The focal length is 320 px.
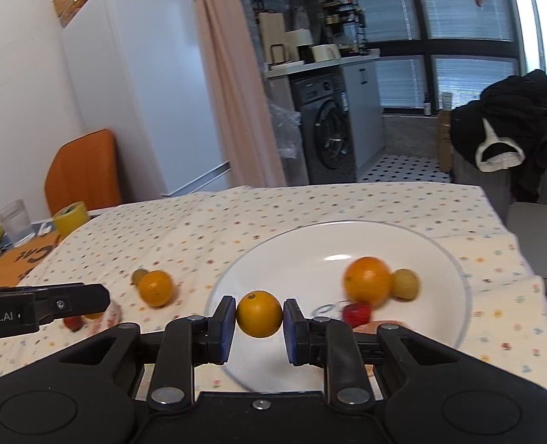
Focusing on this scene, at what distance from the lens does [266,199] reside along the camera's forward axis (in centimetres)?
50.9

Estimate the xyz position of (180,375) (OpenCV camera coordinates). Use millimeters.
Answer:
(-21, 34, 63)

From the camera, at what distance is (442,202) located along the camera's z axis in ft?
1.280

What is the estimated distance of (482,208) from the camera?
358 mm

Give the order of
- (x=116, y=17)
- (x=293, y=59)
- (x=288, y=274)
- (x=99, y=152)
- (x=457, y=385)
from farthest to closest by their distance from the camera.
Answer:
(x=293, y=59)
(x=99, y=152)
(x=116, y=17)
(x=288, y=274)
(x=457, y=385)

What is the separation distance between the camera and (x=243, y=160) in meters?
1.322

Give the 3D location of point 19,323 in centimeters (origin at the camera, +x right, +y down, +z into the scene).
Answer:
(-11.6, 4.6, 10.4)

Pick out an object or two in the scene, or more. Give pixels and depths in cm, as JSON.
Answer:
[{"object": "white plate", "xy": [460, 288], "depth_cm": 20.6}, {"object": "larger orange", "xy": [368, 281], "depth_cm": 23.8}, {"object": "strawberry", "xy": [356, 314], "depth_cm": 22.7}, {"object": "yellow-green fruit", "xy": [405, 284], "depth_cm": 24.2}]

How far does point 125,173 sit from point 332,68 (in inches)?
55.59

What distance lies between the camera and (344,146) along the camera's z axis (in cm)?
203.3

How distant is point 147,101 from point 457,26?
2.361 meters

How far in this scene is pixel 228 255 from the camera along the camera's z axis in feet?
1.254

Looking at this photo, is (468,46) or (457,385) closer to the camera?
(457,385)

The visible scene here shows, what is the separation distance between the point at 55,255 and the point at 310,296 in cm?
44.8

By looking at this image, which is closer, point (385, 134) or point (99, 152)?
point (99, 152)

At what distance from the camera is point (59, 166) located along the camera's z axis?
116.1 cm

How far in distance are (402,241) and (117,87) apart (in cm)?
108.5

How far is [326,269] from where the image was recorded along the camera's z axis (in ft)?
0.995
